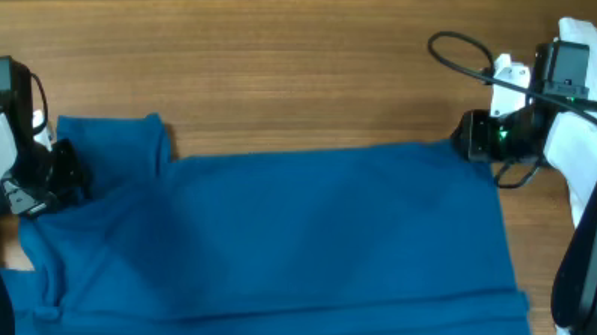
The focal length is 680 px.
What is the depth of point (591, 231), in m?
0.541
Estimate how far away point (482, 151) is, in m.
0.890
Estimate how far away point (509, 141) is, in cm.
84.6
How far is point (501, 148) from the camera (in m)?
0.864
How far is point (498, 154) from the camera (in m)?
0.883
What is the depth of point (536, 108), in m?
0.731
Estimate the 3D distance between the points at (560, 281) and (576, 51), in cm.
32.6
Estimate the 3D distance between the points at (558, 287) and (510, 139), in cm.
31.8
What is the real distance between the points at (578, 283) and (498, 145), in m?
0.361
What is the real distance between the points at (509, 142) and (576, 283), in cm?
34.3
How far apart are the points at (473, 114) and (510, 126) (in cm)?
5.5
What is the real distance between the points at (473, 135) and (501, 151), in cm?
4.2
